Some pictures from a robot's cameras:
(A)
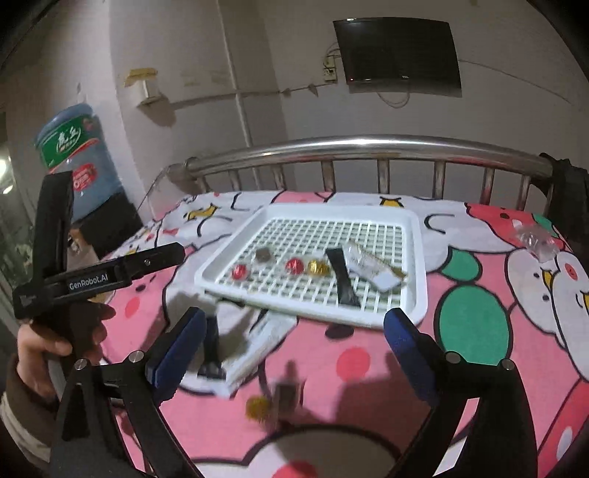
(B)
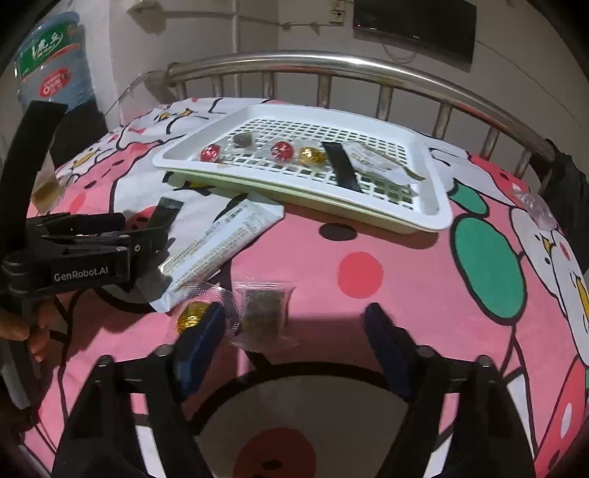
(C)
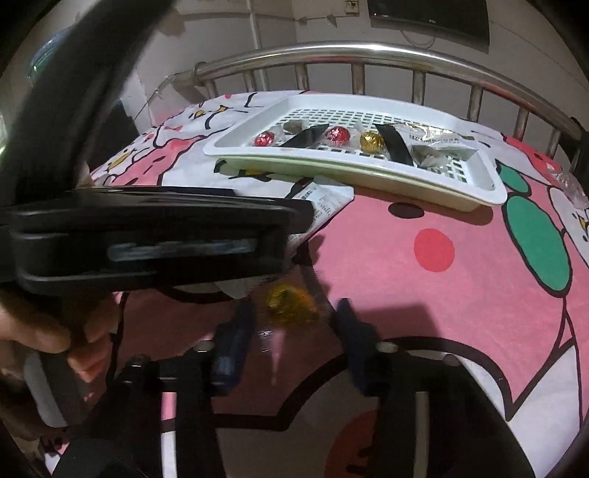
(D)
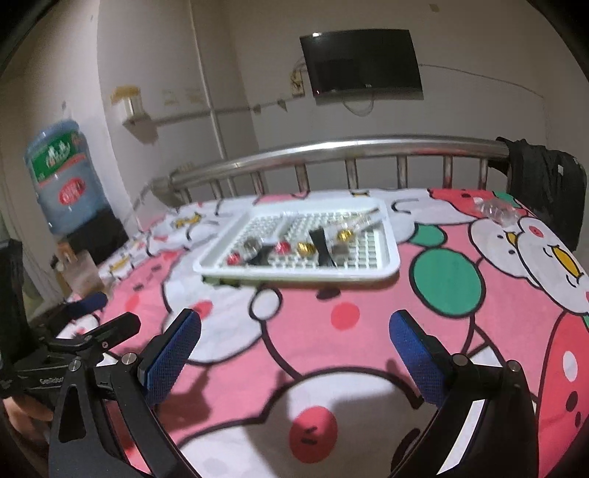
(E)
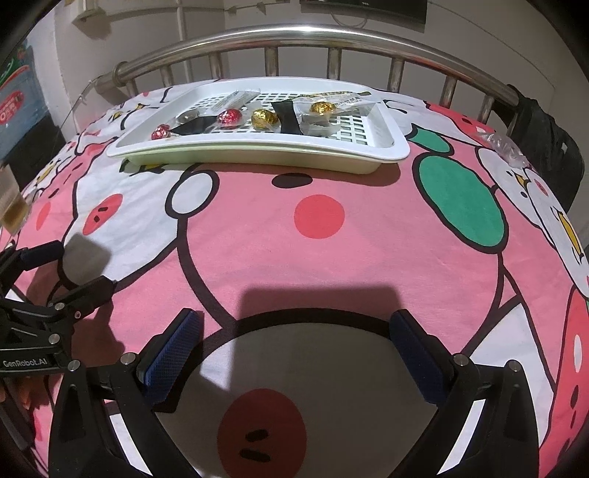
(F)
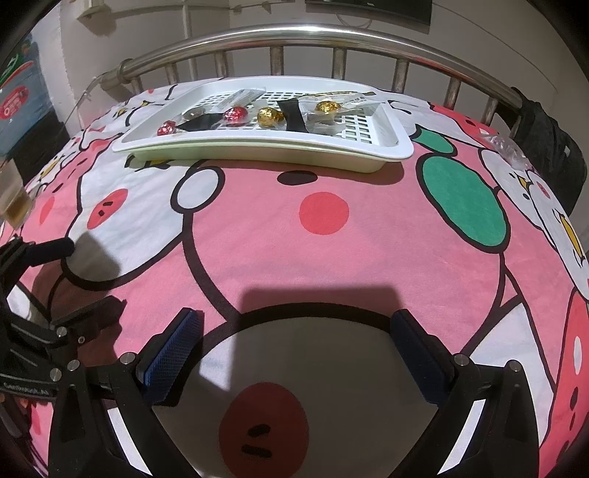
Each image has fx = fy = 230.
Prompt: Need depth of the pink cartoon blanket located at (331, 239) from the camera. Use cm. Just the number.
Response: 14.3

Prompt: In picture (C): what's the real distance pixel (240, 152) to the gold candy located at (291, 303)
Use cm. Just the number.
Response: 15.1

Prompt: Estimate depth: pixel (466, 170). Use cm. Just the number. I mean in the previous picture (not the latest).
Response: 20.6

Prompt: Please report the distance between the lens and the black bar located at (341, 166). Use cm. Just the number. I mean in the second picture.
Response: 21.1

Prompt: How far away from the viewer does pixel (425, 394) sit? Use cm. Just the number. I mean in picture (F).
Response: 6.3

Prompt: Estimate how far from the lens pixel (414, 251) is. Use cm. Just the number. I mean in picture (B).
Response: 17.5

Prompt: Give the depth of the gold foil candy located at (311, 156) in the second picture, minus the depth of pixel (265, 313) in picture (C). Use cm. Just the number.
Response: 9.1

